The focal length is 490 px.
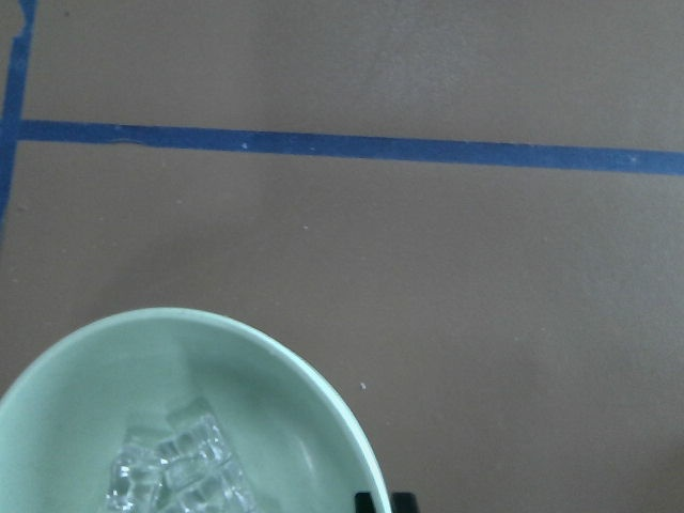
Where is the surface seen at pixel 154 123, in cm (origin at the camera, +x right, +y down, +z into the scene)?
(-8.6, -6.0, 22.6)

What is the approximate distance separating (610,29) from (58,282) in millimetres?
271

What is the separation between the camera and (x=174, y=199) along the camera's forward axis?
22.3 cm

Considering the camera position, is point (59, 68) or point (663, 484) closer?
point (663, 484)

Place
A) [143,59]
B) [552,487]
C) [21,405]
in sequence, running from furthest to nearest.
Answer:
[143,59] > [552,487] > [21,405]

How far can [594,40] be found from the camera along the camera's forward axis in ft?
0.714

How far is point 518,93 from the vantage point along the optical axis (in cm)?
21.8

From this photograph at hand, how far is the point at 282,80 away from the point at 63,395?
0.158m

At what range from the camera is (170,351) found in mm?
191

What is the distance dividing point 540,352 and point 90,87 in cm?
23.4

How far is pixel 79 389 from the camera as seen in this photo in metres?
0.187

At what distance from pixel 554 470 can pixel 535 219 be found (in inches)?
4.14

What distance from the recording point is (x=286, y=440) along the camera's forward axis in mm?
198

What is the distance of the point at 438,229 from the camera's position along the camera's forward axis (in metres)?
0.215

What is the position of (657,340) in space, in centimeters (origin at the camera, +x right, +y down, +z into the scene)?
(13.2, 3.6, 20.7)

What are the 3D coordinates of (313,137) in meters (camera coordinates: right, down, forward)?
(-0.013, -0.053, 0.221)

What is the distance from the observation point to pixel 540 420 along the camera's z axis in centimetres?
20.7

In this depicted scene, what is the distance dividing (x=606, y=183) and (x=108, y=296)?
0.735 ft

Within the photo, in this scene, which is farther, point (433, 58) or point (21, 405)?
point (433, 58)

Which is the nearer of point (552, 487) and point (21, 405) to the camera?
point (21, 405)

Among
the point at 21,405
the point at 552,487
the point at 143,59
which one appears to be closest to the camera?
the point at 21,405

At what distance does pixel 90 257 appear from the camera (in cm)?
22.3

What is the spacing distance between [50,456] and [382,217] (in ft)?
0.529
